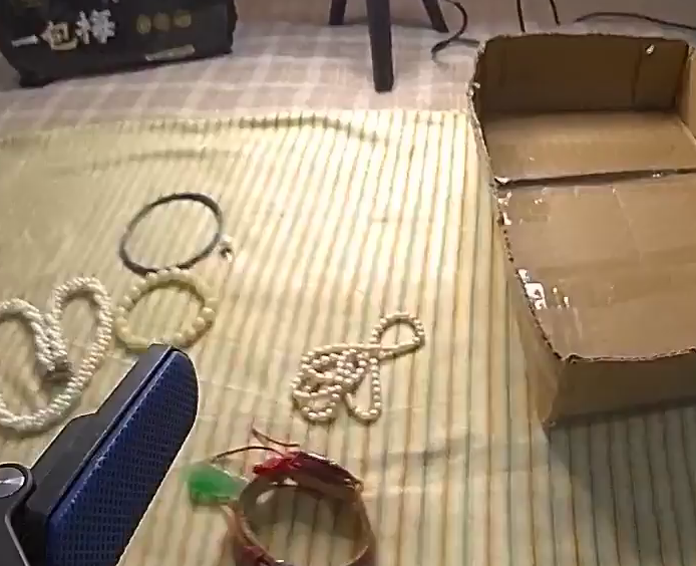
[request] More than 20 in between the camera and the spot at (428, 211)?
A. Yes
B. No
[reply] B. No
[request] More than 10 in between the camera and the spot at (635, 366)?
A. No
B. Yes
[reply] A. No
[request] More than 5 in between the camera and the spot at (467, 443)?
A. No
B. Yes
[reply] B. Yes
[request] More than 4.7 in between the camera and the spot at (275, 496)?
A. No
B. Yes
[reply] B. Yes
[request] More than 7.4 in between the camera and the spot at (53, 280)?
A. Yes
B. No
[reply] A. Yes
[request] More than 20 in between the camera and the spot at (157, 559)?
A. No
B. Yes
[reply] A. No
